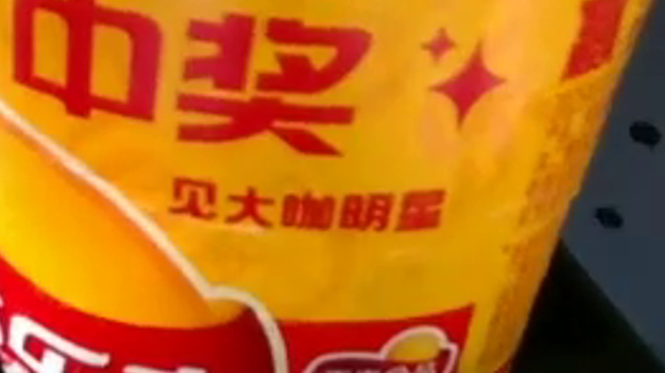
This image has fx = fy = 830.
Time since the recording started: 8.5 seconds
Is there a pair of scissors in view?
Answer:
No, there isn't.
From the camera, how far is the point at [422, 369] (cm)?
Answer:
About 7.1 centimeters.
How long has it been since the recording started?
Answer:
It has been 8.5 seconds since the recording started.
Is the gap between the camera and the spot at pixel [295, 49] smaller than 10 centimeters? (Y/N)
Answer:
Y.
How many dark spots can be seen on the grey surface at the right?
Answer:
There are two dark spots on the grey surface.
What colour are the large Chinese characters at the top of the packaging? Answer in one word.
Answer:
Red
